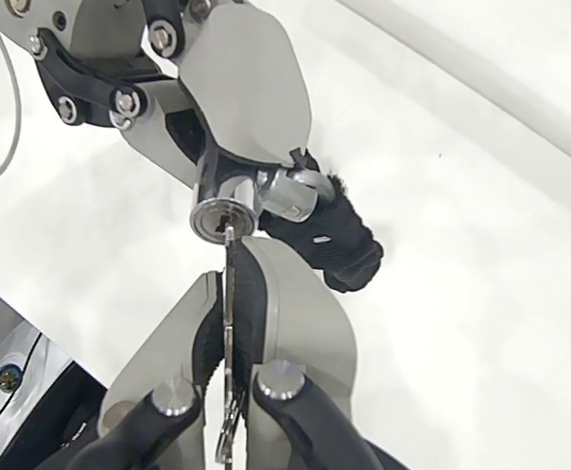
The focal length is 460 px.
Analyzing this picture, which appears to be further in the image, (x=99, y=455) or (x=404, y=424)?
(x=404, y=424)

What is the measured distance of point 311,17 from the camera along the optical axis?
1.298 ft

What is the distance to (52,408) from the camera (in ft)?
2.311

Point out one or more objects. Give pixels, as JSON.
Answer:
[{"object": "key", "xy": [228, 427]}]

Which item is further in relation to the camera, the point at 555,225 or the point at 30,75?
the point at 30,75

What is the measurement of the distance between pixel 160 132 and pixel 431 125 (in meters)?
0.285

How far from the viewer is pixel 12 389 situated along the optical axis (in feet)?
2.182

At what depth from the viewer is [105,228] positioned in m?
0.408

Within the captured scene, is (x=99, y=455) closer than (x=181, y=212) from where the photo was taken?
Yes

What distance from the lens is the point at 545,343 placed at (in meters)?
0.353

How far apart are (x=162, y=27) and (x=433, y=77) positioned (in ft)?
1.012

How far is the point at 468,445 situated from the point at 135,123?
348 mm

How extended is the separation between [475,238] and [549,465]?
7.31 inches

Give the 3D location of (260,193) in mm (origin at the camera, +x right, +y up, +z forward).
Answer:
(-9, 14, 150)

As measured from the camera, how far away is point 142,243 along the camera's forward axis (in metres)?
0.403

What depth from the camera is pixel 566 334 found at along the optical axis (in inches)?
13.83

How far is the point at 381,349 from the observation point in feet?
1.208

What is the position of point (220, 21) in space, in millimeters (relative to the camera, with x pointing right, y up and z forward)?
(-18, 56, 121)
